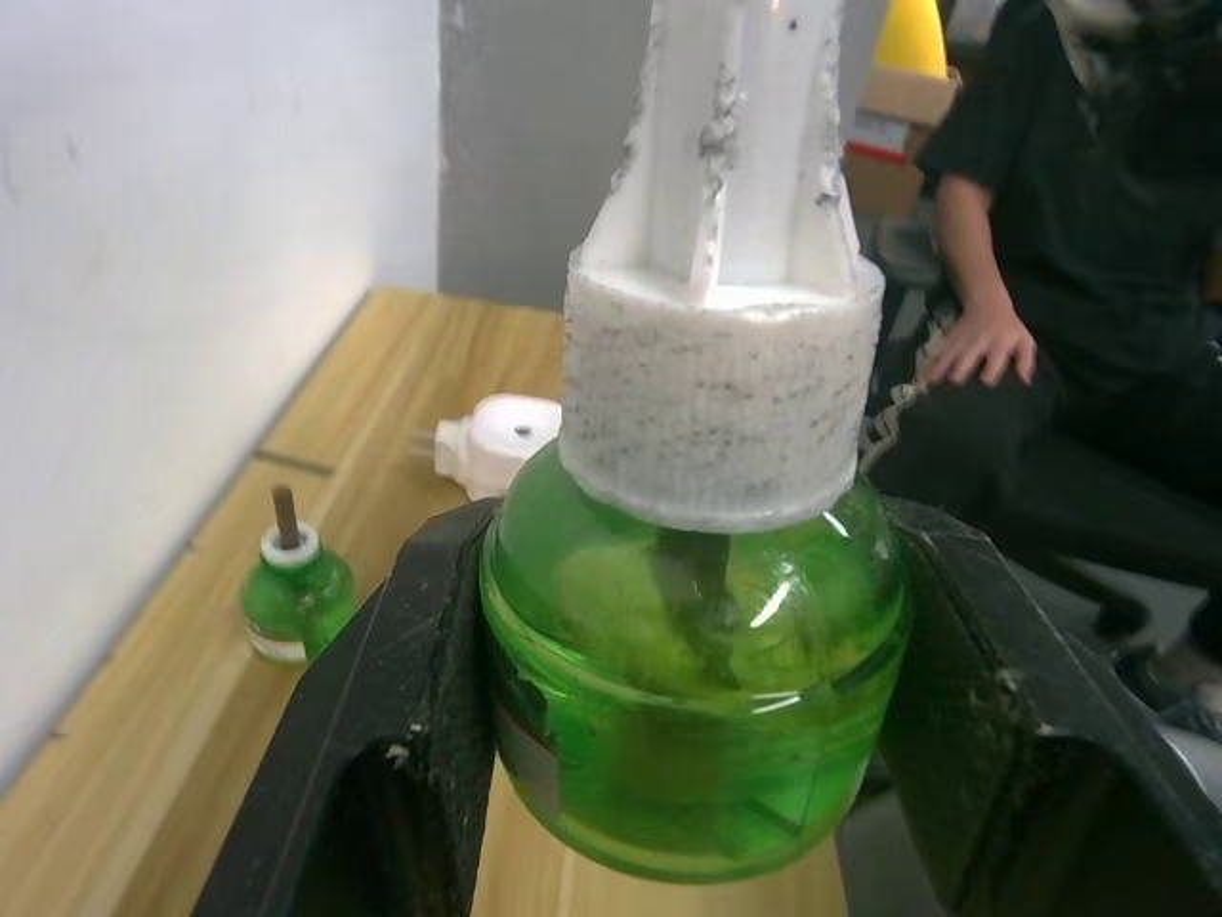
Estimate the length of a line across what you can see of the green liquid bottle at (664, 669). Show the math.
Actual size ≈ 3.7 cm
Opposite edges: (493, 649), (889, 696)
Size in the image = √((889 - 493)² + (696 - 649)²) = 399 px
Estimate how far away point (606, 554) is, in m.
0.064
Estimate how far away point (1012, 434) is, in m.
0.864
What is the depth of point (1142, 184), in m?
0.850
